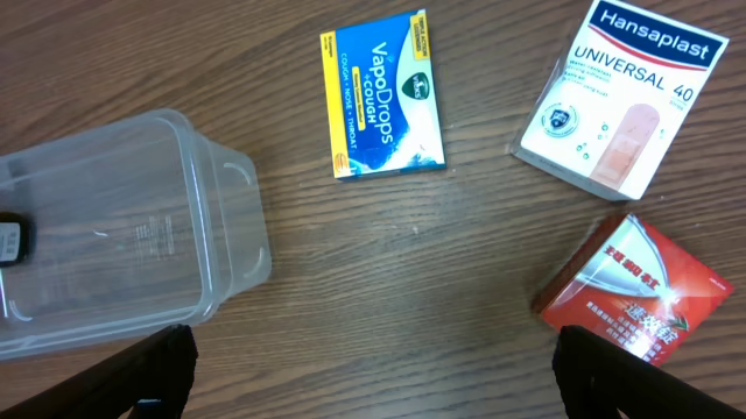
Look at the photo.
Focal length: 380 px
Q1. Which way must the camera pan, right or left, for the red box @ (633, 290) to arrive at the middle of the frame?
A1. right

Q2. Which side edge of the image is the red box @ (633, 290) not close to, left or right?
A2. left

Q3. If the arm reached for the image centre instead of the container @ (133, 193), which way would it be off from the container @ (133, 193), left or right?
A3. right

